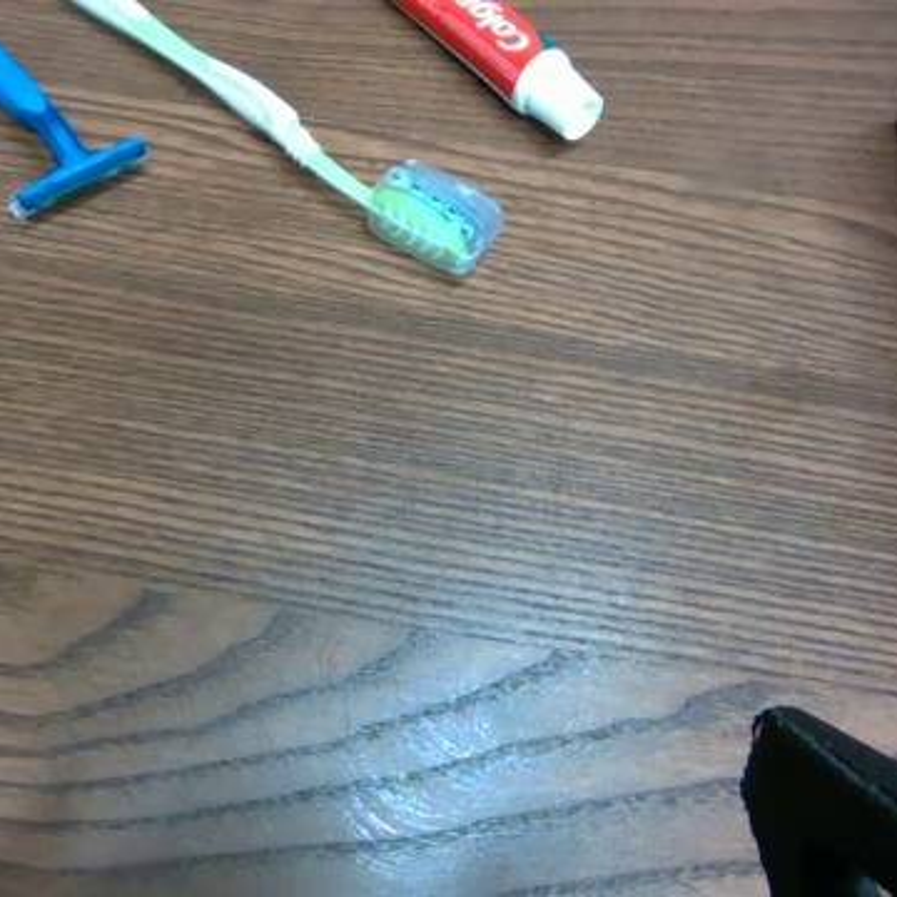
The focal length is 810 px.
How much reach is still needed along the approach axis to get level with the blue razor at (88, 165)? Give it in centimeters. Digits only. 17.0
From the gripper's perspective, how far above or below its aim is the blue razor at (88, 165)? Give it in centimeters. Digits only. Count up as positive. 4.4
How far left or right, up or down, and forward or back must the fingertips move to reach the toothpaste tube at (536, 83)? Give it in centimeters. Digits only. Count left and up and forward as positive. (-5.7, 6.4, 21.2)
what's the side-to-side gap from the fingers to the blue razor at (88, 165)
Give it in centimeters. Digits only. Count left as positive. 7.7
